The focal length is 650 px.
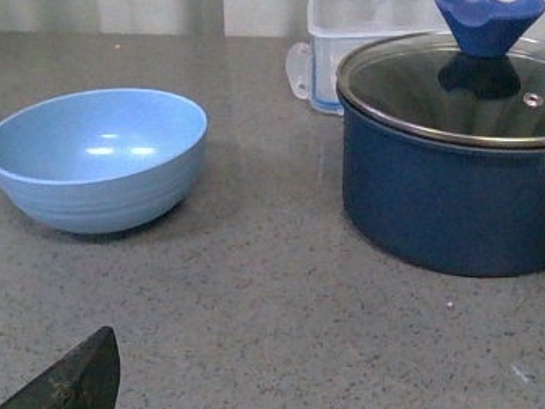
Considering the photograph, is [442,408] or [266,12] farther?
[266,12]

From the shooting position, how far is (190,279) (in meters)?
0.367

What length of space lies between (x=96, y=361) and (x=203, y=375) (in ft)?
0.723

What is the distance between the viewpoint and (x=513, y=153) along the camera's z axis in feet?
1.000

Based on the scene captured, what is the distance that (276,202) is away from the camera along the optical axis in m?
0.436

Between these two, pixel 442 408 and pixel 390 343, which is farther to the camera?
pixel 390 343

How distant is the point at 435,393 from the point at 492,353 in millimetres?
41

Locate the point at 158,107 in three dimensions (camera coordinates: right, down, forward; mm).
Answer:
(-79, -67, 456)

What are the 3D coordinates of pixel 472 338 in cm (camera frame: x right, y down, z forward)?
(10.0, 6.7, 31.6)

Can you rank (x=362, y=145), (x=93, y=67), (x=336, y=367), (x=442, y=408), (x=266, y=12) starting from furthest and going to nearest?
(x=266, y=12) → (x=93, y=67) → (x=362, y=145) → (x=336, y=367) → (x=442, y=408)

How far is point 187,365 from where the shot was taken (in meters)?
0.311

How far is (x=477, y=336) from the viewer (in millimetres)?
317

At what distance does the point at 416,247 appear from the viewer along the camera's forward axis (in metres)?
0.360

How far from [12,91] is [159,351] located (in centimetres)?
40.6

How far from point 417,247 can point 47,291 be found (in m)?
0.207

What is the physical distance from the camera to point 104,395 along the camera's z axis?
96mm

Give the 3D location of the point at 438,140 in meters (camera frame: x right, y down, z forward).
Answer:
(0.082, -0.032, 0.314)

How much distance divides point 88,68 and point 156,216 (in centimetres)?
33.3

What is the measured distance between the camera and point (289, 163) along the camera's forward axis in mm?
484

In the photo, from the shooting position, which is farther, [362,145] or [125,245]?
[125,245]

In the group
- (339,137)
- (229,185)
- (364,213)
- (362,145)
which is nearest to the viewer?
(362,145)

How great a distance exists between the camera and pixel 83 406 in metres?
0.088

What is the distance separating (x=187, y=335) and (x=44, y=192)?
0.111 metres
